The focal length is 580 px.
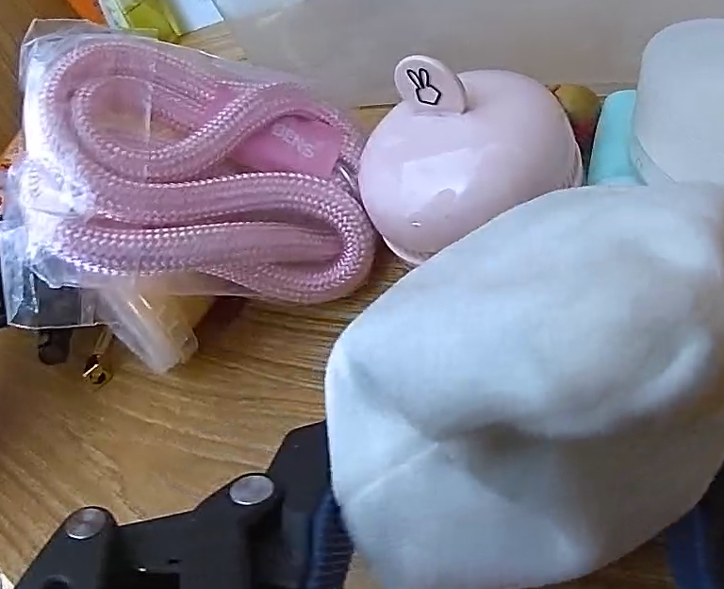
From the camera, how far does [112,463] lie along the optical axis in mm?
185

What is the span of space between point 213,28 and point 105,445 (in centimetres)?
33.7

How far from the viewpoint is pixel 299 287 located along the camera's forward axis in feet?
0.561

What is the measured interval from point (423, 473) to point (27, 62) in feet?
0.486

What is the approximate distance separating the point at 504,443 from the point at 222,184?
0.110m

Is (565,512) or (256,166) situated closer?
(565,512)

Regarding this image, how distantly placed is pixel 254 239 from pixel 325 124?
0.046 metres

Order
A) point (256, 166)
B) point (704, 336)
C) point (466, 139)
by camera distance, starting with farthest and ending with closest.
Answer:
point (256, 166) > point (466, 139) > point (704, 336)

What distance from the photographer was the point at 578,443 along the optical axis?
0.062 m

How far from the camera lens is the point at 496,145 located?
0.434 ft

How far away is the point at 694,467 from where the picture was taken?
6.6 centimetres

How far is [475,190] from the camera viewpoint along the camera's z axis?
13.3 cm

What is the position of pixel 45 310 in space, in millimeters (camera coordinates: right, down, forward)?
(-96, 7, 157)

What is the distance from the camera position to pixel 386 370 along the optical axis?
0.229 ft

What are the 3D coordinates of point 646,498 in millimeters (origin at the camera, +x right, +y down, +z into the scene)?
(35, 28, 66)

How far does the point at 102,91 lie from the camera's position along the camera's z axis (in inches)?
5.59

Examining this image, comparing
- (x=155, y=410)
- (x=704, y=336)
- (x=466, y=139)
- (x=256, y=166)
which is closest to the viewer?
(x=704, y=336)

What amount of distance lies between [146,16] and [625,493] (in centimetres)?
46.6

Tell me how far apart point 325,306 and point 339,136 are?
5.2 centimetres

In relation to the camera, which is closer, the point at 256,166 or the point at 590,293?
the point at 590,293

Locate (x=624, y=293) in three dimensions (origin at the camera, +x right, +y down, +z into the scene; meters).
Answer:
(0.028, 0.000, 0.059)

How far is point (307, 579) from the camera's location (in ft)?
0.239

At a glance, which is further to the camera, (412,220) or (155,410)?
(155,410)
